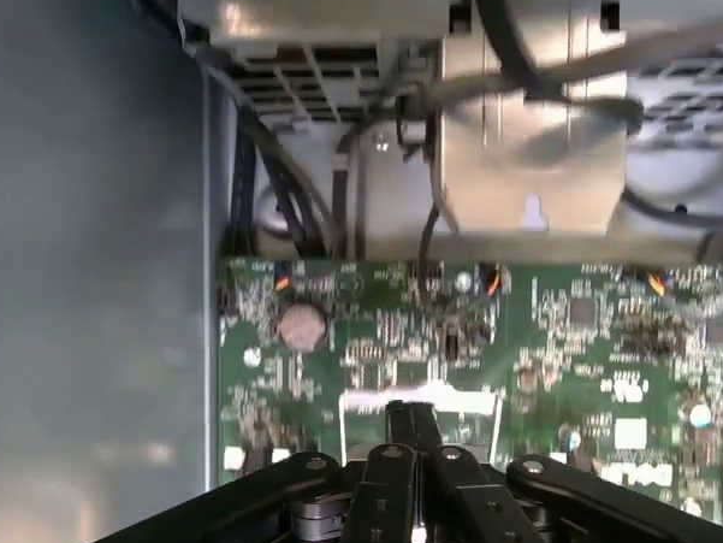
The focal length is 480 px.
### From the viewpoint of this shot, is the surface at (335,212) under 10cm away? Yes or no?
no

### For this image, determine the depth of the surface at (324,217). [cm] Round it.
23cm

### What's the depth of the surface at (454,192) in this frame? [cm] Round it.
13cm

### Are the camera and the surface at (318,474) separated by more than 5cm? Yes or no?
yes

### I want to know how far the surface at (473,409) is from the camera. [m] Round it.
0.21m

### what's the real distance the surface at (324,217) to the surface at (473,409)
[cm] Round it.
11cm

